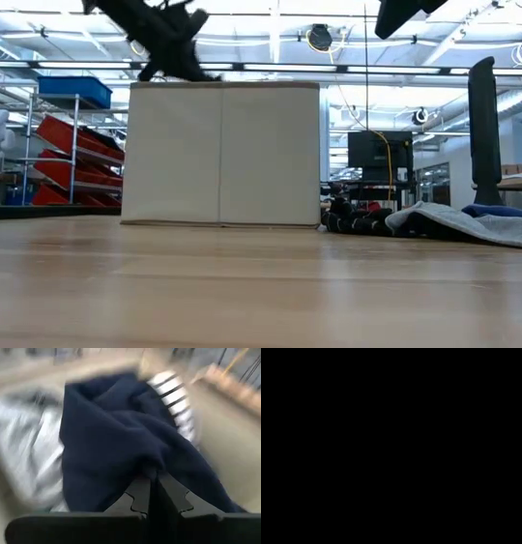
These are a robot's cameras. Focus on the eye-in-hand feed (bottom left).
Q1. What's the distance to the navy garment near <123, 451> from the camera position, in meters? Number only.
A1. 0.104

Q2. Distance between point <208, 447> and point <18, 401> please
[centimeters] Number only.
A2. 27.4

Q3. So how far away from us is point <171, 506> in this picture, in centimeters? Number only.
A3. 6.6

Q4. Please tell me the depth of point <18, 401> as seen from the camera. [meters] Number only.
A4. 0.200

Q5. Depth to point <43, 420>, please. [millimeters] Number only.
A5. 193

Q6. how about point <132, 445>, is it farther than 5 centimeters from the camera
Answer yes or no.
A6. Yes

